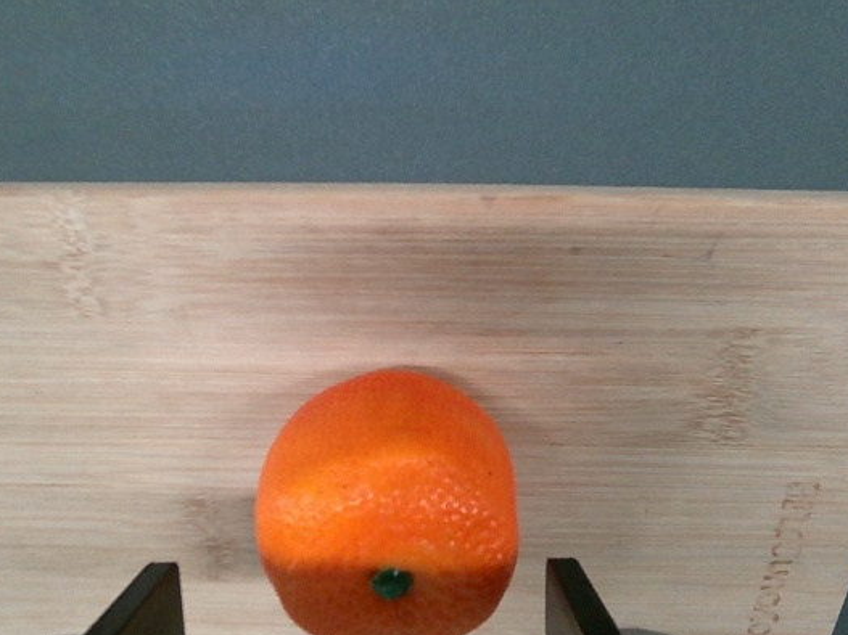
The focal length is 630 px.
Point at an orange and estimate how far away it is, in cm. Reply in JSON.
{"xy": [388, 518], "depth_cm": 13.5}
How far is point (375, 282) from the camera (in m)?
0.17
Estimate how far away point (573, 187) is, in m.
0.17
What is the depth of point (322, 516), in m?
0.14
